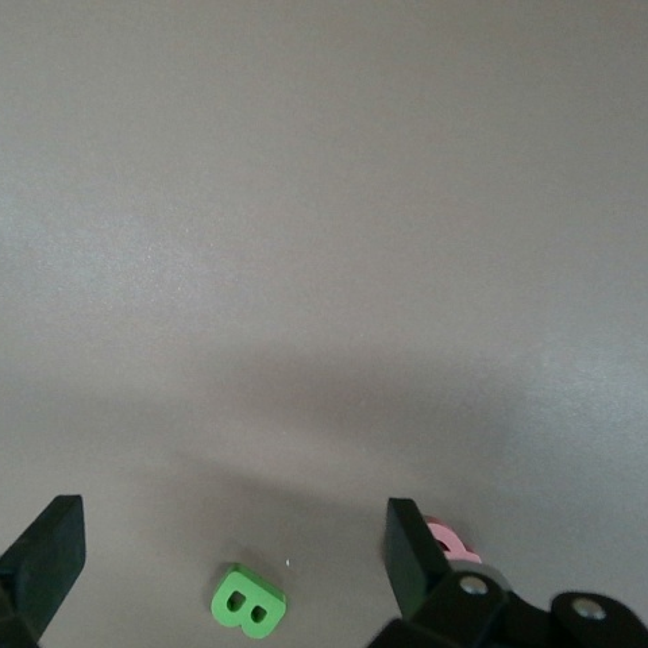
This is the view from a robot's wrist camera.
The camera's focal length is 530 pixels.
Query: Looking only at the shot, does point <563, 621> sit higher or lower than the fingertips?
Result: lower
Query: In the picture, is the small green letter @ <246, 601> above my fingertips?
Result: no
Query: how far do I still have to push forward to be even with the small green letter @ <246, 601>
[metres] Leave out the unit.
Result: 0.069
